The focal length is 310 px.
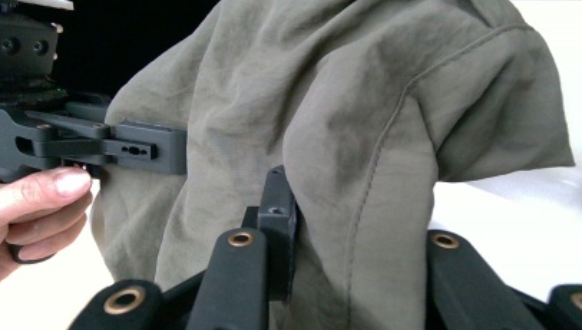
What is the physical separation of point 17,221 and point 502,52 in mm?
249

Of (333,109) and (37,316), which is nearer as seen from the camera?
(333,109)

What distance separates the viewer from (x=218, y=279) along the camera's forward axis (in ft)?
0.197

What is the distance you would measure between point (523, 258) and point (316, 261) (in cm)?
15.1

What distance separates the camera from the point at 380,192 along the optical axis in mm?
77

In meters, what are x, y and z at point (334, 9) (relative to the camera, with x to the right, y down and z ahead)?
(0.014, -0.052, 0.103)

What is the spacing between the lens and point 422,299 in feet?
0.210

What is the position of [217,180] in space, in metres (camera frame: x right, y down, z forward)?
(-0.029, 0.006, 0.122)

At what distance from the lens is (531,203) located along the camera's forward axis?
17.7 cm

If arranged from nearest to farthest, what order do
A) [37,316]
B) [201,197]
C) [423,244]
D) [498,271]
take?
1. [423,244]
2. [201,197]
3. [498,271]
4. [37,316]

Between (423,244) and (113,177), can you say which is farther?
(113,177)

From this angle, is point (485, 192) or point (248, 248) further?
point (485, 192)

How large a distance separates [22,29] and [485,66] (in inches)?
9.08

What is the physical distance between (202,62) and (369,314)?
0.126 meters

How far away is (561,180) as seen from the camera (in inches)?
6.87

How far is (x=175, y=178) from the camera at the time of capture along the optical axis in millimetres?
178

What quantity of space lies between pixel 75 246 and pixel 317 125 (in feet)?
1.379

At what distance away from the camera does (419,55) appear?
0.278 feet

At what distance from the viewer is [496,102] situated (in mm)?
81

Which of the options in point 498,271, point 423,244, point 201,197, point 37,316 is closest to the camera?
point 423,244

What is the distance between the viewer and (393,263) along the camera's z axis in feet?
0.223

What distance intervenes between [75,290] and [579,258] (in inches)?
17.08

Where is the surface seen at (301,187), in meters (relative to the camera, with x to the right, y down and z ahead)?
(0.003, 0.006, 0.084)
